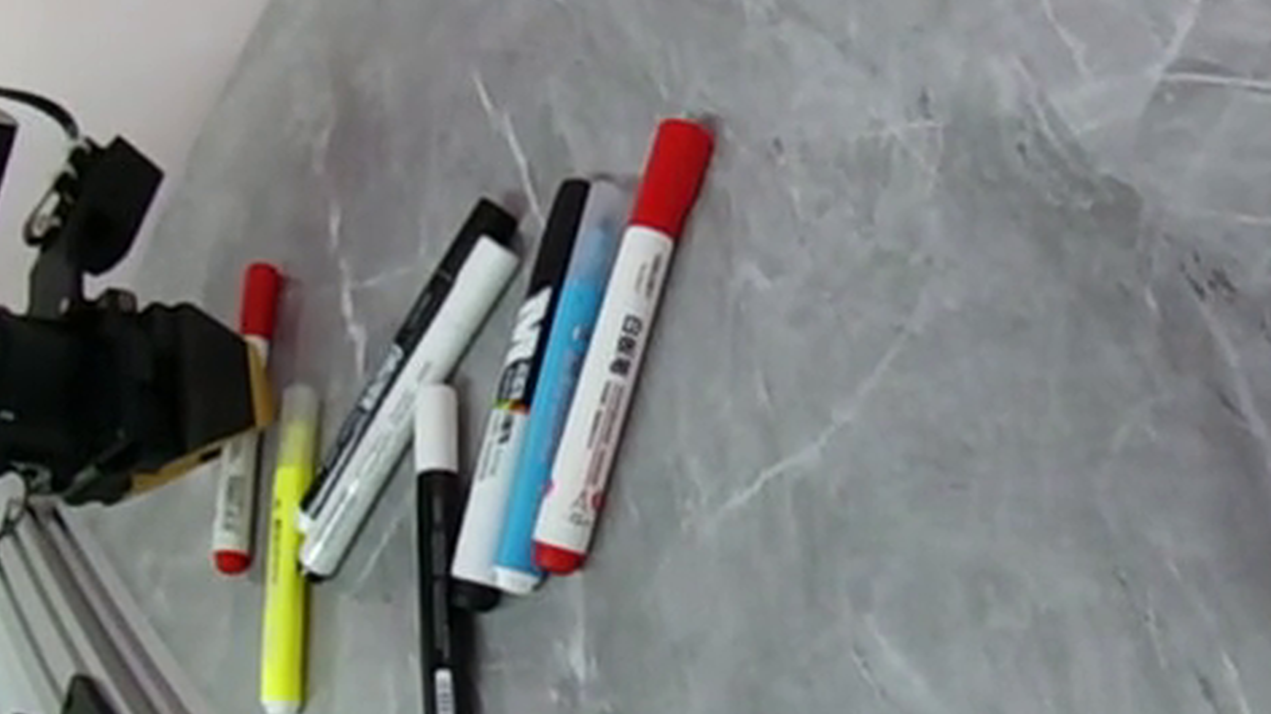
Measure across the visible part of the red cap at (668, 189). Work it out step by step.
Physical size ≈ 3.8 cm
Edge pixels: (657, 229), (691, 118)
Size in the image = √((691 − 657)² + (229 − 118)²) = 116 px
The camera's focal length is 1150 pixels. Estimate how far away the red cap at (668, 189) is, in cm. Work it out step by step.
Distance = focal length × physical size / size in the image = 1150 × 3.8 / 116 = 37.7 cm
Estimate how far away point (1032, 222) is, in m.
0.293
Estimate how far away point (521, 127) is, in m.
0.427
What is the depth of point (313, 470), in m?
0.423
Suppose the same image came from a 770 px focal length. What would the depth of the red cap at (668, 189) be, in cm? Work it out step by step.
Distance = focal length × physical size / size in the image = 770 × 3.8 / 116 = 25.2 cm
